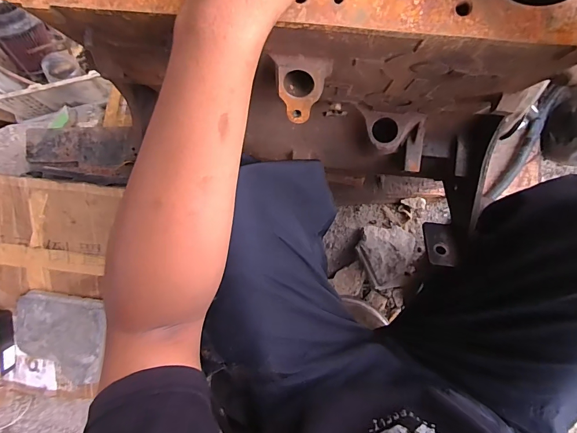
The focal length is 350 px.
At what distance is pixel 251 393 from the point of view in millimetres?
380

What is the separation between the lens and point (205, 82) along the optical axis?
0.659 ft

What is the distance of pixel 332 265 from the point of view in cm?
74.3

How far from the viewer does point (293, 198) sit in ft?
1.156

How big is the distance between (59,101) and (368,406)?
107.4cm

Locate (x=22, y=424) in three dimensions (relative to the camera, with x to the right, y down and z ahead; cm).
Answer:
(-53.5, 41.7, 70.8)

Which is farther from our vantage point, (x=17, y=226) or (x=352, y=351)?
(x=17, y=226)

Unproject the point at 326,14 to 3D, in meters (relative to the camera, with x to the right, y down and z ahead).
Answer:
(0.025, -0.134, 0.233)

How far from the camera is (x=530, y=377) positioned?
369mm

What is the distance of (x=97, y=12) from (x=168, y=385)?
25.9 cm

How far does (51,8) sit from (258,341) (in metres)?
0.322

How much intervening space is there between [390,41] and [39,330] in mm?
751

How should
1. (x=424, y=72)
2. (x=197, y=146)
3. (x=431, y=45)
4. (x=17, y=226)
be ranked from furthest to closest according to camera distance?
(x=17, y=226)
(x=424, y=72)
(x=431, y=45)
(x=197, y=146)

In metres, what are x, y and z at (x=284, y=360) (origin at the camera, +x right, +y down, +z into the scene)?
(-0.005, 0.153, 0.373)

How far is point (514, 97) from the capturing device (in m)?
0.330

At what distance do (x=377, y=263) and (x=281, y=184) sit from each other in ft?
1.414

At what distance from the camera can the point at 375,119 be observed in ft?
1.455

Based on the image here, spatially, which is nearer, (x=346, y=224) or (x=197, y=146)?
(x=197, y=146)

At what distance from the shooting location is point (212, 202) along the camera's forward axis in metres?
0.243

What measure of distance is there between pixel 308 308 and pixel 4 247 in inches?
24.58

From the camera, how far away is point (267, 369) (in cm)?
36.1

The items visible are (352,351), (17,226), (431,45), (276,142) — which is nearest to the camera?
(431,45)

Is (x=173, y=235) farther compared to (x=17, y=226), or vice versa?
(x=17, y=226)
